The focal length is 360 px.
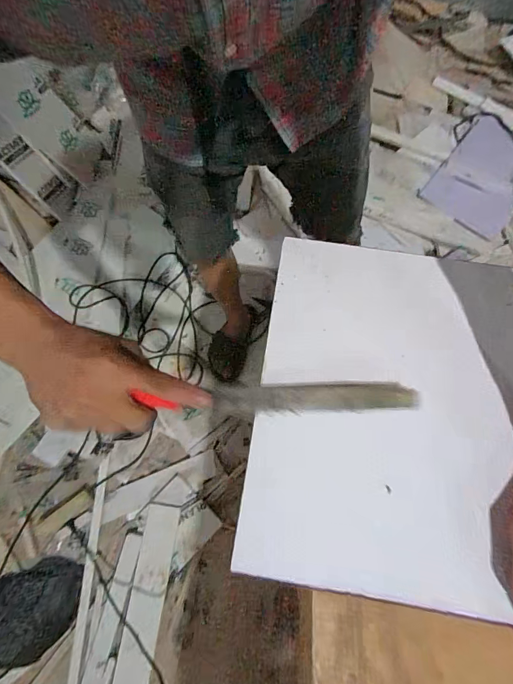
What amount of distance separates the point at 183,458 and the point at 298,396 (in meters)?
0.811

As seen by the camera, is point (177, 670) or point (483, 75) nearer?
point (177, 670)

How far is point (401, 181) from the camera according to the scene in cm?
135.4

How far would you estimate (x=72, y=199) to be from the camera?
1.187m

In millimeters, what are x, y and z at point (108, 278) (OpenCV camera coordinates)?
(-497, -212, 1183)

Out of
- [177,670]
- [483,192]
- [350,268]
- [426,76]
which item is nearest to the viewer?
[350,268]

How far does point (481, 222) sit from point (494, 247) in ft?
0.345

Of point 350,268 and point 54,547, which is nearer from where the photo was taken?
point 350,268

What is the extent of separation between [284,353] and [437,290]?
0.170 m

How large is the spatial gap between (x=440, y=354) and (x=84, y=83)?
4.444 feet

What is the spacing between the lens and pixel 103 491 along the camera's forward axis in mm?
992

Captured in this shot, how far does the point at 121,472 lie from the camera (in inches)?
39.95

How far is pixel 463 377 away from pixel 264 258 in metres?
0.999

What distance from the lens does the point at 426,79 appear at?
5.165 ft

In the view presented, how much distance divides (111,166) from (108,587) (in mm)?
1292

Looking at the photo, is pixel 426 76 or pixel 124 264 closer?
pixel 124 264

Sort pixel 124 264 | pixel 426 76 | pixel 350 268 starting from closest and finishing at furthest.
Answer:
pixel 350 268 → pixel 124 264 → pixel 426 76

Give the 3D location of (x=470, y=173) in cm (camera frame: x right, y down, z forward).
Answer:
(79.6, -62.9, 135.8)

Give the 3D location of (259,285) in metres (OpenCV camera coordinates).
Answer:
(0.008, -0.198, 1.262)

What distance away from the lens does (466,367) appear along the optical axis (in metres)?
0.342

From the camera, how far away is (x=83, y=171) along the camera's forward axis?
1192mm

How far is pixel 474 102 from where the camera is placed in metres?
1.550

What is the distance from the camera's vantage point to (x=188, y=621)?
2.955 feet
